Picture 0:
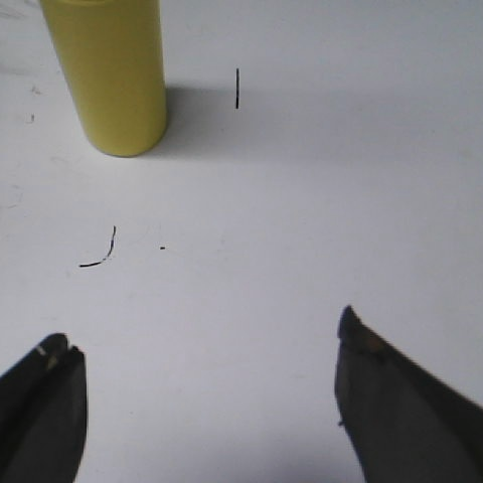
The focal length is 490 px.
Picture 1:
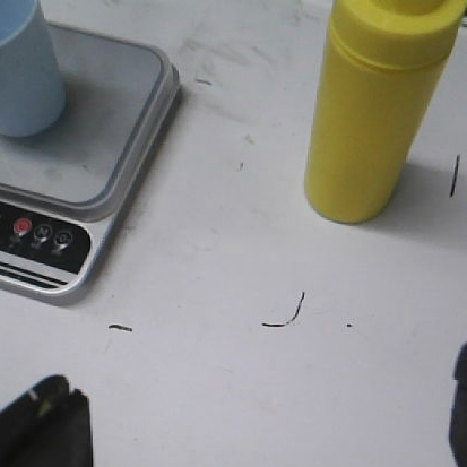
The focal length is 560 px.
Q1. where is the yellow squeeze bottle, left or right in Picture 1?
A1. Right.

